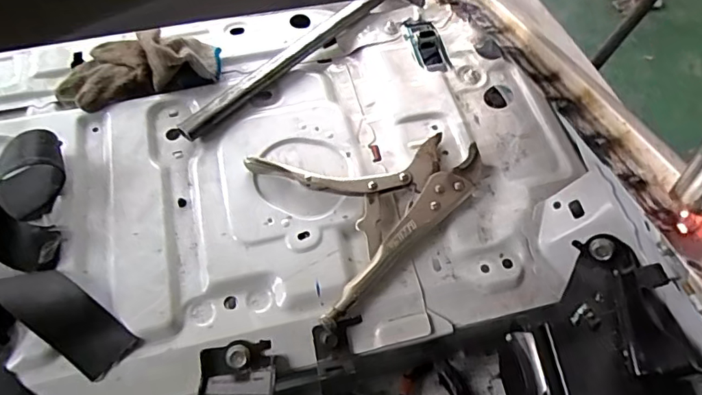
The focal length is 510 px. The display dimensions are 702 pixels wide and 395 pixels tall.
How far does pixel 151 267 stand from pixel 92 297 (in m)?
0.05

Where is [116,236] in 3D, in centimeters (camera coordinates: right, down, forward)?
(-21.5, 3.6, 47.0)

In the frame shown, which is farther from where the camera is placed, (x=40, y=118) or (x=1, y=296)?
(x=40, y=118)

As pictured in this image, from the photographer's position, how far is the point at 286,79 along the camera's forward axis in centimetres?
55.0

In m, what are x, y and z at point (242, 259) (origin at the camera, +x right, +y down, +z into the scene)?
(-0.096, 0.055, 0.455)

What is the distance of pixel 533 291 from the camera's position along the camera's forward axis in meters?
0.46

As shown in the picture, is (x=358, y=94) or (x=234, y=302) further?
(x=358, y=94)

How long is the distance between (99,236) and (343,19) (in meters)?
0.34

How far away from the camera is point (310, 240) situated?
0.46m

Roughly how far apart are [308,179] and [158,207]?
0.15 meters

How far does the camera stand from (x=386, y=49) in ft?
1.87

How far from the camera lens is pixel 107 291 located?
1.461 feet

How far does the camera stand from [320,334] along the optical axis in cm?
43.3

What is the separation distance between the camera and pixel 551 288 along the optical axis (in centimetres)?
45.7

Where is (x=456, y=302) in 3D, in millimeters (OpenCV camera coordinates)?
(92, 92, 450)

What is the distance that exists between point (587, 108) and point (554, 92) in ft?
0.11

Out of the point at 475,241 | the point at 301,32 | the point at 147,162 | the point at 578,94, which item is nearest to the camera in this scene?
the point at 578,94

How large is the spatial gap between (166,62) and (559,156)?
1.309ft

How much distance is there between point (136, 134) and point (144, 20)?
0.483 ft

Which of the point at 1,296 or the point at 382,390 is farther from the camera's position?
the point at 382,390

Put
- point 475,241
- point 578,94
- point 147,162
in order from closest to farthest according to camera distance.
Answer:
1. point 578,94
2. point 475,241
3. point 147,162

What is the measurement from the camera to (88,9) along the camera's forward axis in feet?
1.29

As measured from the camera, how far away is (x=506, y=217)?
0.47 metres
